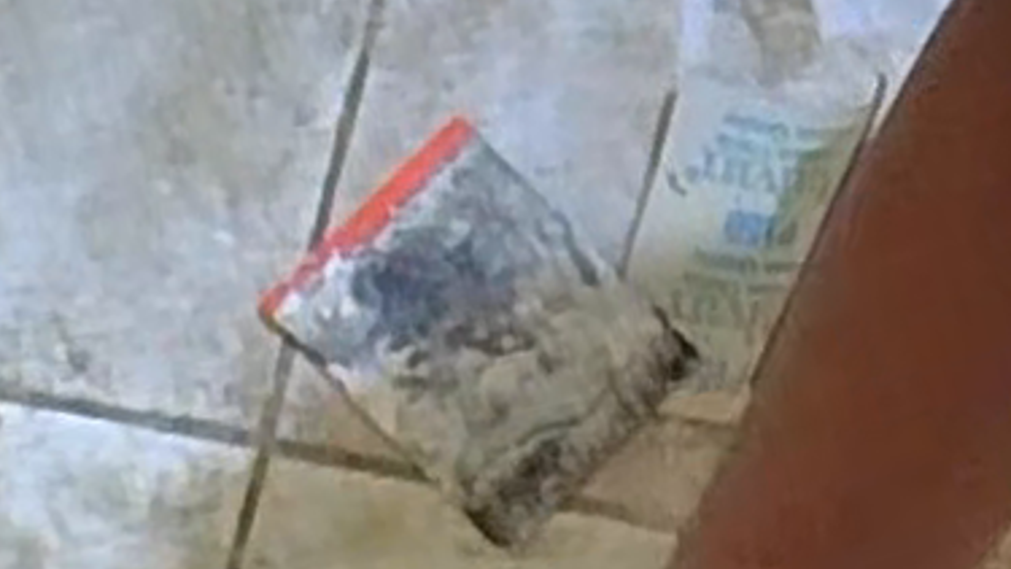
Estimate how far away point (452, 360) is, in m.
0.551
